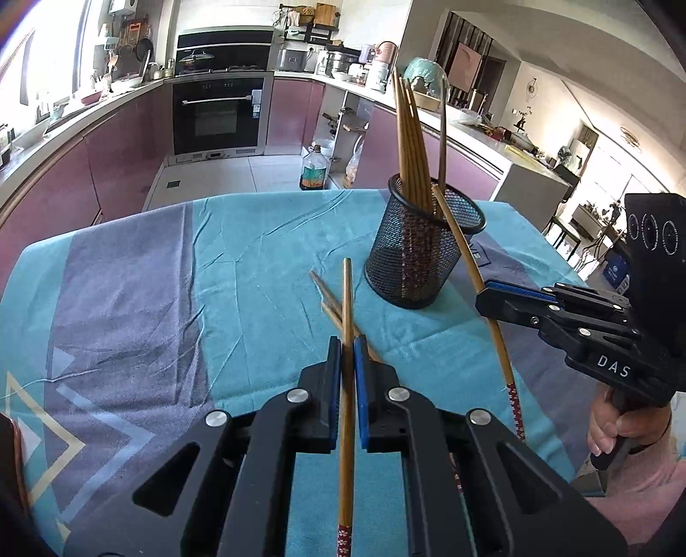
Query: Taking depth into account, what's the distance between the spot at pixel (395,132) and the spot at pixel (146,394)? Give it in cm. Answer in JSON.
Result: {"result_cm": 121.6}
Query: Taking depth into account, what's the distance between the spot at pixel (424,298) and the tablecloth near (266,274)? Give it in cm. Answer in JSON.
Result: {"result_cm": 14.5}
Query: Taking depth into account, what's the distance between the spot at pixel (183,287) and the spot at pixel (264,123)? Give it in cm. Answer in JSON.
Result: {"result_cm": 221.5}
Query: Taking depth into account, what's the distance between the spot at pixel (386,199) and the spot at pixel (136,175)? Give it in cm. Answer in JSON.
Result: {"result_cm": 151.6}
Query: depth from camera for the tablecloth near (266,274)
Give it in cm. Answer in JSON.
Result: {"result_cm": 22.9}
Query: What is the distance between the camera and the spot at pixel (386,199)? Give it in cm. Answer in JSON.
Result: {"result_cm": 36.2}
